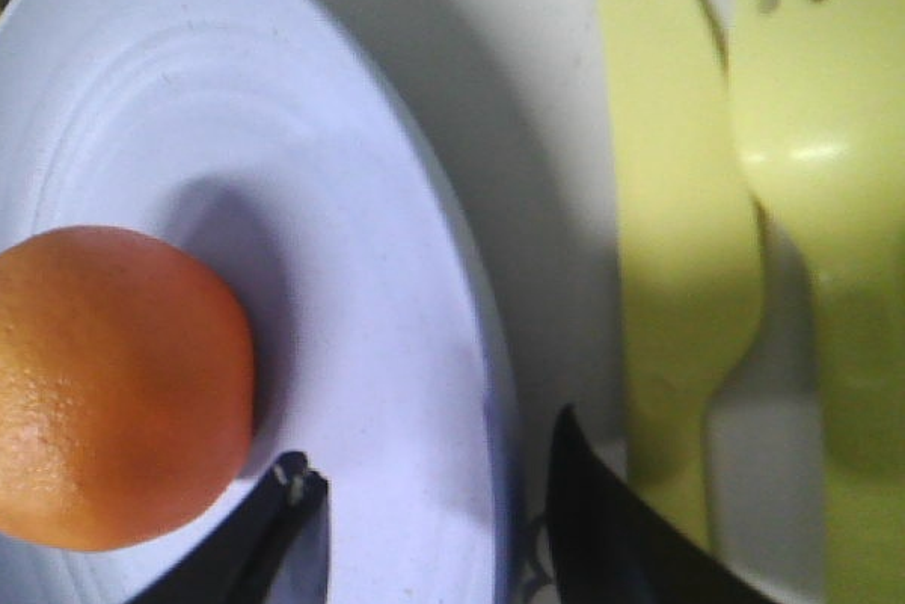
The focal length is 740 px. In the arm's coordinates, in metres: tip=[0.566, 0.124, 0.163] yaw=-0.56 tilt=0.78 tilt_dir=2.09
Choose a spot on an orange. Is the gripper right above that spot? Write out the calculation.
Orange: at (98, 357)
Going straight down, the gripper lands at: (506, 479)
Offset right in the picture ≈ -0.062 m
Offset up in the picture ≈ 0.022 m
Picture right, in the arm's axes = (cos(yaw), sin(yaw)) = (cos(-0.56), sin(-0.56)) = (0.847, -0.531)
Picture up, in the arm's axes = (-sin(yaw), cos(yaw)) = (0.531, 0.847)
Move = offset right × picture right + offset up × picture up = -0.062 × (0.847, -0.531) + 0.022 × (0.531, 0.847) = (-0.041, 0.052) m
Goal = tip + move = (0.566, 0.124) + (-0.041, 0.052) = (0.525, 0.176) m
Distance to move = √((-0.041)² + 0.052²) = 0.066 m
Lined up (within 0.02 m)? 0.066 ≥ 0.02, so no
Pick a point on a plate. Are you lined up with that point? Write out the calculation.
Plate: at (196, 107)
Going straight down, the gripper lands at: (506, 479)
Offset right in the picture ≈ -0.090 m
Offset up in the picture ≈ 0.080 m
Picture right, in the arm's axes = (cos(yaw), sin(yaw)) = (cos(-0.56), sin(-0.56)) = (0.847, -0.531)
Picture up, in the arm's axes = (-sin(yaw), cos(yaw)) = (0.531, 0.847)
Move = offset right × picture right + offset up × picture up = -0.090 × (0.847, -0.531) + 0.080 × (0.531, 0.847) = (-0.034, 0.116) m
Goal = tip + move = (0.566, 0.124) + (-0.034, 0.116) = (0.532, 0.240) m
Distance to move = √((-0.034)² + 0.116²) = 0.121 m
Lined up (within 0.02 m)? 0.121 ≥ 0.02, so no
